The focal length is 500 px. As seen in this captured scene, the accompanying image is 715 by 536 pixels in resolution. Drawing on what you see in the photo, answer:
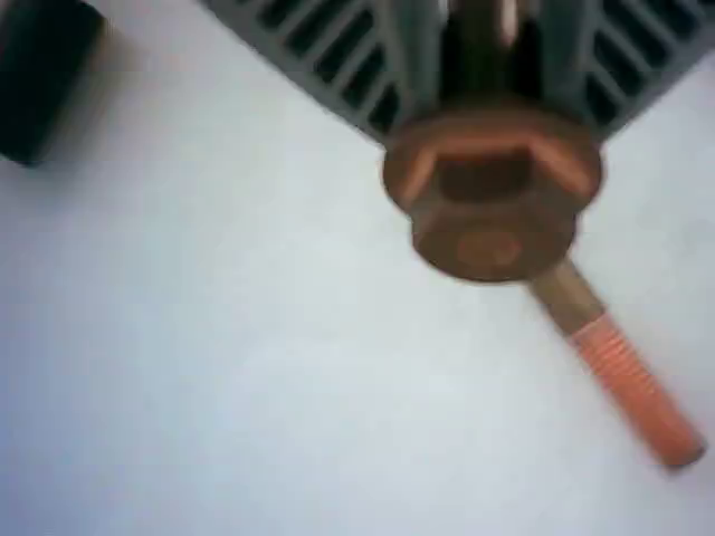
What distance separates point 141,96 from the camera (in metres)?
0.21

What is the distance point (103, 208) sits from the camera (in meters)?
0.22

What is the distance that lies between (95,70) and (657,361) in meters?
0.29

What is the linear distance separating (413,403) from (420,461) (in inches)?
1.15

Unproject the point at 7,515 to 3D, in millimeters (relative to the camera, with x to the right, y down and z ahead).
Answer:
(-160, 114, 229)

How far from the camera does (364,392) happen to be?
0.24 metres

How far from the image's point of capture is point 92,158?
217 mm

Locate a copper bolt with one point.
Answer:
(492, 190)

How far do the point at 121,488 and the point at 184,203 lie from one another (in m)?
0.14

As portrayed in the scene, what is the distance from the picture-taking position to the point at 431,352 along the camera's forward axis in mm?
241

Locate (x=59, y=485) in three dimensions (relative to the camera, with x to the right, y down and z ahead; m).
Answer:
(-0.136, 0.100, 0.231)

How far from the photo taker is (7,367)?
224 mm

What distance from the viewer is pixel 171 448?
0.770 ft

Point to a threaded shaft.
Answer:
(626,381)

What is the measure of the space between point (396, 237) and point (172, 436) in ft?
0.45

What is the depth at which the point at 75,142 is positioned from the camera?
21.6cm
